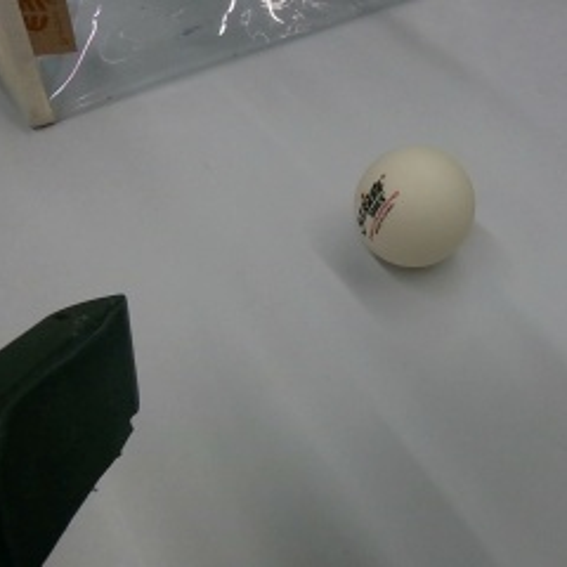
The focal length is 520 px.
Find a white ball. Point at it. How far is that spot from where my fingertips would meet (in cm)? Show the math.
Where the fingertips would meet: pixel (379, 312), depth ≈ 11.2 cm
White ball: pixel (414, 197), depth ≈ 15.4 cm
Ahead = object depth − fingertip depth = 15.4 − 11.2 = 4.2 cm
Right of the fingertips ≈ 1.4 cm
Down from the fingertips ≈ -3.2 cm
Distance = √(ahead² + right² + down²) = √(4.2² + 1.4² + (-3.2)²) = 5.5 cm
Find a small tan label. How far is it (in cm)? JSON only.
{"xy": [57, 41], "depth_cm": 21.3}
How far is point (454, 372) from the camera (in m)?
0.158
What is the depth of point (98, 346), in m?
0.073
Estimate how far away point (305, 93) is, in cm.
23.8
